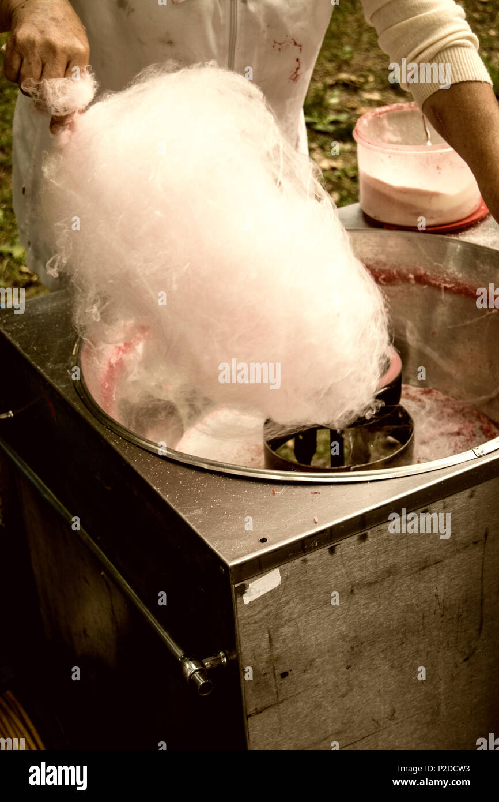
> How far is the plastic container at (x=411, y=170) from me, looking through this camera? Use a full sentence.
The plastic container at (x=411, y=170) appears at a camera distance of 1.55 m.
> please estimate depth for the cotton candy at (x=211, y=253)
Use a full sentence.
The cotton candy at (x=211, y=253) has a depth from the camera of 1.08 m.
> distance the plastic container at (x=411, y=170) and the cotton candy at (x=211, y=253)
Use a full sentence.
The actual distance between the plastic container at (x=411, y=170) and the cotton candy at (x=211, y=253) is close to 0.56 m.
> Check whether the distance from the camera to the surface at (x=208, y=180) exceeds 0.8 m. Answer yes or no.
Yes
